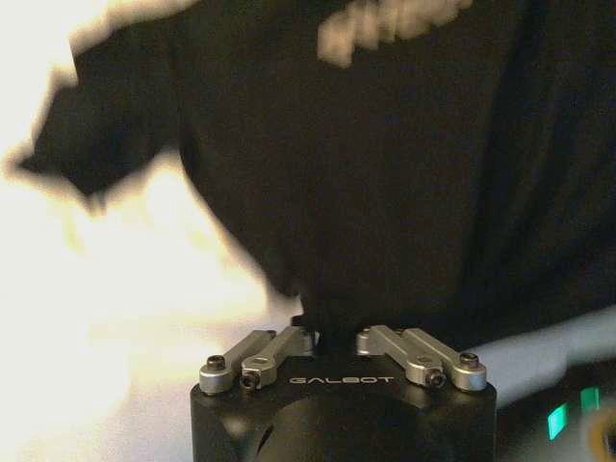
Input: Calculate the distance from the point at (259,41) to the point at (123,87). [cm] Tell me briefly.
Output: Around 12.9 cm.
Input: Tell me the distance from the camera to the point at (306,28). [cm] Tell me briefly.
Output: About 35.1 cm.
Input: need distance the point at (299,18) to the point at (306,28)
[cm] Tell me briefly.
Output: Best guess: 1.6 cm.
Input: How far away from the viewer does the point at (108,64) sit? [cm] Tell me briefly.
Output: 35.5 cm.
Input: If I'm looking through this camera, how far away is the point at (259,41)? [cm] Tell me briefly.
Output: 34.8 cm, roughly.
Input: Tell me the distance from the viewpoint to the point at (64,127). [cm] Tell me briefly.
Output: Approximately 32.5 cm.
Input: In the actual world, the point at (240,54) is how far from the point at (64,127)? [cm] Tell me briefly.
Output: It comes to 16.5 cm.
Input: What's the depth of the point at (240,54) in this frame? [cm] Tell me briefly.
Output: That's 34.2 cm.
